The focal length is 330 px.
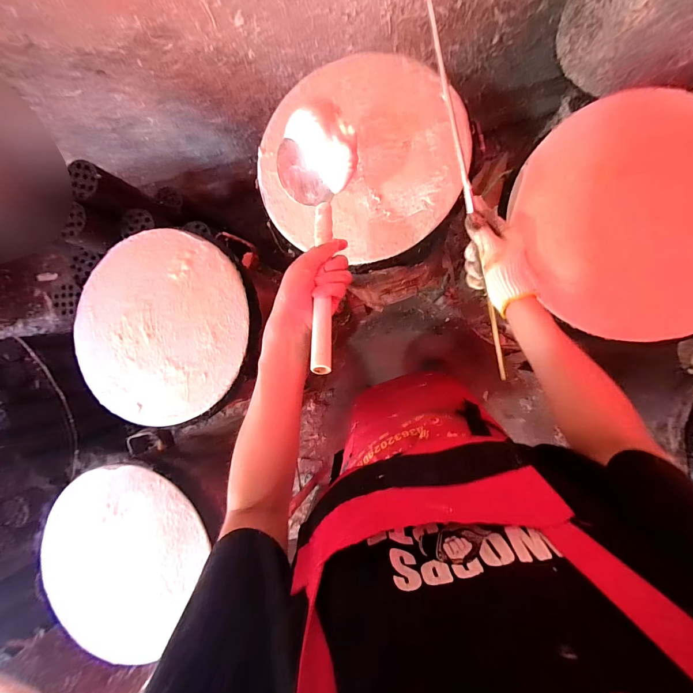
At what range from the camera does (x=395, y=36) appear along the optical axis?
37.93 inches

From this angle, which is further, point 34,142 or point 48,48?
point 34,142

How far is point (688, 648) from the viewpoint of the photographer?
0.164 m

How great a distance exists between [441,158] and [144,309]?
0.622 meters

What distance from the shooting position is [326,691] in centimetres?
16.6

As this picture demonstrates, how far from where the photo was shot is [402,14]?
2.963 feet

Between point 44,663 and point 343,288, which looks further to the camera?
point 44,663

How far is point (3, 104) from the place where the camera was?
105.7 centimetres

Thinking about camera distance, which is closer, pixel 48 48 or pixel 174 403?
pixel 174 403

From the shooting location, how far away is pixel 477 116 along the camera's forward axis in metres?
1.268

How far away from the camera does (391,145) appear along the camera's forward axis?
1.876ft

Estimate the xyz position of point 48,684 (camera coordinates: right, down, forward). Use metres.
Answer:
(-0.644, 0.730, 0.702)

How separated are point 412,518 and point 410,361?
1.271 m

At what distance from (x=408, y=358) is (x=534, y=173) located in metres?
1.025

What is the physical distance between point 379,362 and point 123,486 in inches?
41.92

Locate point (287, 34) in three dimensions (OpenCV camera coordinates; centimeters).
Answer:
(-16.6, -88.3, 92.2)

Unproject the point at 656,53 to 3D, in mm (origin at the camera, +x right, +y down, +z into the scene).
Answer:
(649, -613, 682)

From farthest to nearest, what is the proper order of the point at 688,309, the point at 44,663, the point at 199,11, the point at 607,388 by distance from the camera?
the point at 199,11 → the point at 44,663 → the point at 688,309 → the point at 607,388

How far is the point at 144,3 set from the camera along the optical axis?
0.815m

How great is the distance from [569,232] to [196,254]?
2.193 ft

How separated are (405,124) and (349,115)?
100 mm

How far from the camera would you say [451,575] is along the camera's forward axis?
226 millimetres

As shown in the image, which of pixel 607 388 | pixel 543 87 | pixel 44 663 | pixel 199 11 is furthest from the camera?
pixel 543 87
